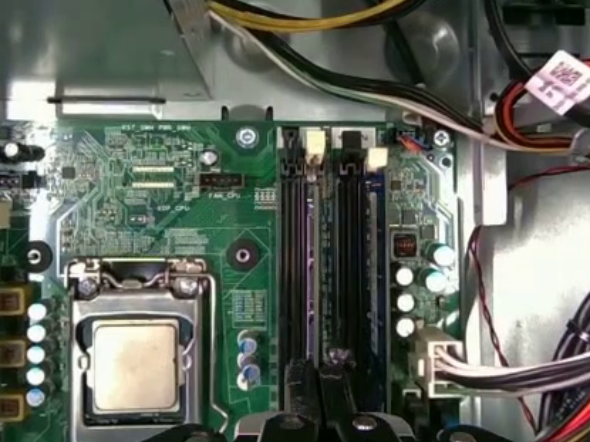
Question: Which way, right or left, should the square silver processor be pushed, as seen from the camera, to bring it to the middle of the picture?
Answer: right

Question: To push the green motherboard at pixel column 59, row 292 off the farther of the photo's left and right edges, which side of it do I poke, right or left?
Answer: left

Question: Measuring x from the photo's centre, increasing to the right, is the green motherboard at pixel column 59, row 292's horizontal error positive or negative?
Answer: negative

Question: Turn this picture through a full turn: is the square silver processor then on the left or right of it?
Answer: left

